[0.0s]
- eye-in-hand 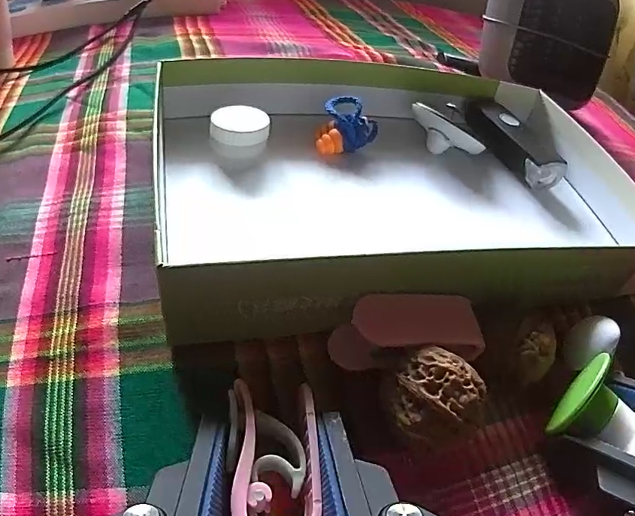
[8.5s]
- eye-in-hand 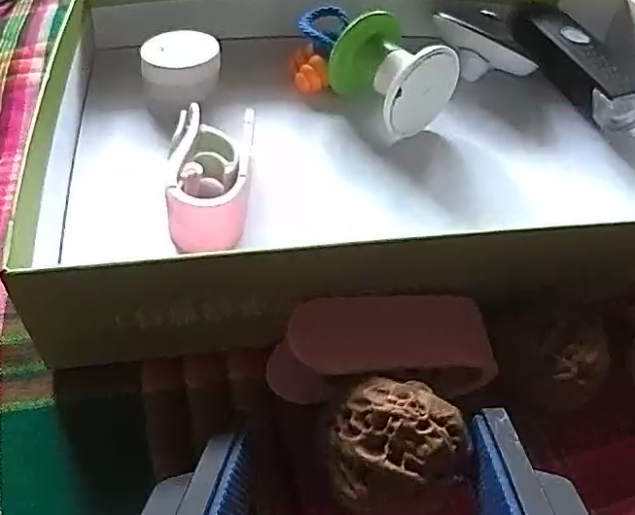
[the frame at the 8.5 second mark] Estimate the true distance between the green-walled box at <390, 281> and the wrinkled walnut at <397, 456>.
3.8 centimetres
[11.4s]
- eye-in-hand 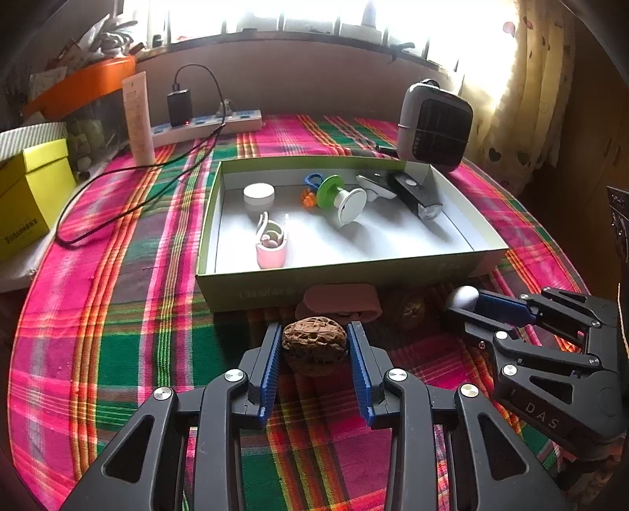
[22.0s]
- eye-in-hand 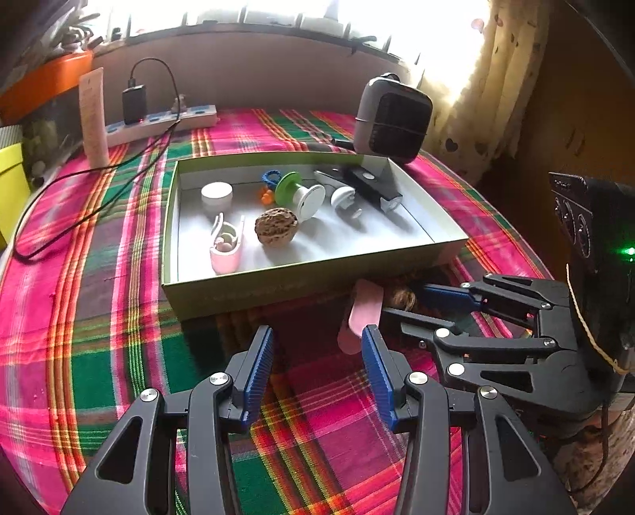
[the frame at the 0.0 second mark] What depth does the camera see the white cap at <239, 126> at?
19.7 centimetres
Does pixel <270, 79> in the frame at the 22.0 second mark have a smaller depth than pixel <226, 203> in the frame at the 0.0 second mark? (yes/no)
No
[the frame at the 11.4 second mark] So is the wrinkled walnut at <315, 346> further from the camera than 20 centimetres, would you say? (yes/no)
No
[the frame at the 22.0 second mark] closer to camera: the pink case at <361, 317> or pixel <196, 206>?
The pink case at <361, 317>
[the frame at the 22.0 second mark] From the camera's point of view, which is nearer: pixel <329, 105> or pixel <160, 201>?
Pixel <160, 201>
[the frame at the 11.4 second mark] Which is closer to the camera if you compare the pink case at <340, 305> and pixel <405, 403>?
Pixel <405, 403>
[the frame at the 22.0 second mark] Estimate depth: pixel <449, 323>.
11.8 centimetres
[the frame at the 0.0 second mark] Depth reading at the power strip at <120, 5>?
34.4 centimetres
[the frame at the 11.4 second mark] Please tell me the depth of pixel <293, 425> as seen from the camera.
10.4 centimetres
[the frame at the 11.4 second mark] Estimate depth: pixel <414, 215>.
23.1 centimetres
